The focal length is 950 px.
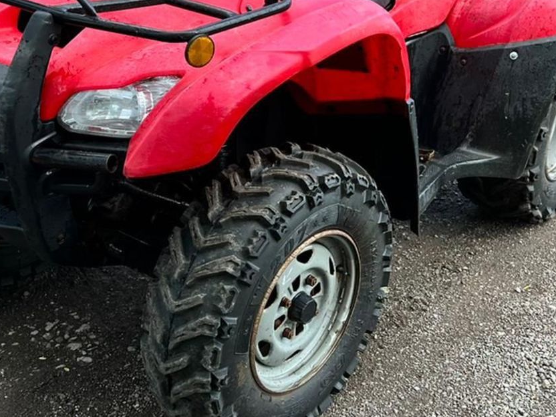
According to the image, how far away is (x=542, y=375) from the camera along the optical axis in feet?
10.1

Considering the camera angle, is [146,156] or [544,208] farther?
[544,208]

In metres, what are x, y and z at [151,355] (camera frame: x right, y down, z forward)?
(-0.32, 0.36, 2.41)

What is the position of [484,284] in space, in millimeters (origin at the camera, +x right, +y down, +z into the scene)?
(763, 276, 3529)

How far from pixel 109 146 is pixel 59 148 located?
12 cm

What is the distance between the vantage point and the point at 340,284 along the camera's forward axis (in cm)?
280

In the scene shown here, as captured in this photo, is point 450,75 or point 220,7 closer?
point 220,7

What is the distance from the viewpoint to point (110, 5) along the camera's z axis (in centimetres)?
215

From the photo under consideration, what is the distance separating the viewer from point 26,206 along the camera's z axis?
2335 mm

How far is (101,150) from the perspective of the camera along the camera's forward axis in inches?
89.9

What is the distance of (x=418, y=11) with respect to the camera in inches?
121

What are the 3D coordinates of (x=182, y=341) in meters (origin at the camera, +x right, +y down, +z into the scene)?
(-0.23, 0.32, 2.34)

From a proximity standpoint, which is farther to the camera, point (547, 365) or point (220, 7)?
point (547, 365)

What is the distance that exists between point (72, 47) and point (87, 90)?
14 cm

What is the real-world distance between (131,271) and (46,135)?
131 cm

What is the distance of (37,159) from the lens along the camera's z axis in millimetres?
2270

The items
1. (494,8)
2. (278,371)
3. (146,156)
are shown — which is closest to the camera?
(146,156)

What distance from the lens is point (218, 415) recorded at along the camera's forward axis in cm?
246

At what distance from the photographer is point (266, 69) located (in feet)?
7.27

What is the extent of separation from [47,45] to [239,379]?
978 mm

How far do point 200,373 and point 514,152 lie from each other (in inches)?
63.5

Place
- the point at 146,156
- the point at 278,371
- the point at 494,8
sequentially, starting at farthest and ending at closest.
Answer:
the point at 494,8 > the point at 278,371 > the point at 146,156

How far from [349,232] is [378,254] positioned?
6.7 inches
